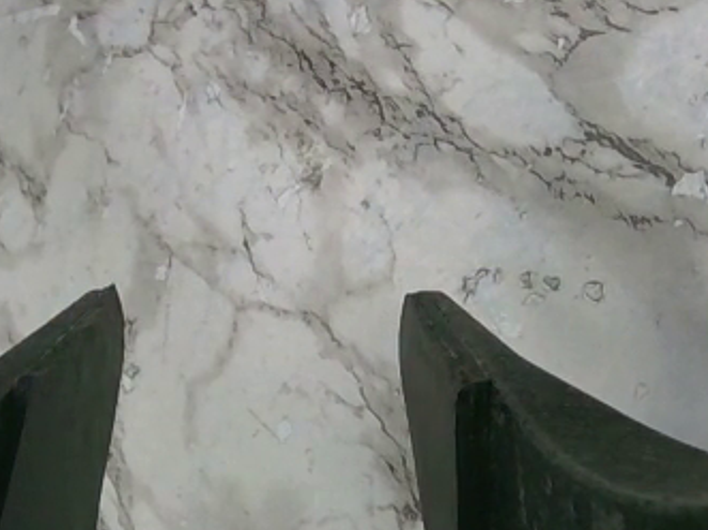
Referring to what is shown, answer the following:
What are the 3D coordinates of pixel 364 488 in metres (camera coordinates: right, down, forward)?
(0.003, 0.069, 0.269)

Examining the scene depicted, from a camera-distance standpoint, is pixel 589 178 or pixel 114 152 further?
pixel 114 152

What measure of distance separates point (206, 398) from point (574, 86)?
0.167m

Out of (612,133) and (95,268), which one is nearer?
(612,133)

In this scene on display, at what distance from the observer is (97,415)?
12.9cm

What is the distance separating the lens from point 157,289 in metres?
0.327

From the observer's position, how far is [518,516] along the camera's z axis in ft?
0.266

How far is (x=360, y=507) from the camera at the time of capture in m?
0.269

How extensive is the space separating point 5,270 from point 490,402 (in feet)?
1.109

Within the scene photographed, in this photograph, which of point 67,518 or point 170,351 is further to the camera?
point 170,351

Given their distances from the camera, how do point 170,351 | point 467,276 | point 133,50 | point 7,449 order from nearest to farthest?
point 7,449
point 467,276
point 170,351
point 133,50

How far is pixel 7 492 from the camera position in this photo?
0.089m

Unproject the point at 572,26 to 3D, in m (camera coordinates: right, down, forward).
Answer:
(0.063, -0.069, 0.243)

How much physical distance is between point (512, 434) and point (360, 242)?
7.57 inches

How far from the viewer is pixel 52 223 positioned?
367 millimetres

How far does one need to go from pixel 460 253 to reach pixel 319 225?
0.053 metres

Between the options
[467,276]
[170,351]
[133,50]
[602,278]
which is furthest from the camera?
[133,50]

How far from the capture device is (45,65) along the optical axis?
0.382 metres

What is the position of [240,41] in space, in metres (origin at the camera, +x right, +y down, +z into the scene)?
(-0.043, -0.085, 0.314)

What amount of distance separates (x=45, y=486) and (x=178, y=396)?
0.711ft

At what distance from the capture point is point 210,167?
12.47 inches

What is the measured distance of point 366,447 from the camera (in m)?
0.269

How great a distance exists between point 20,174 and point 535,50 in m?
0.251
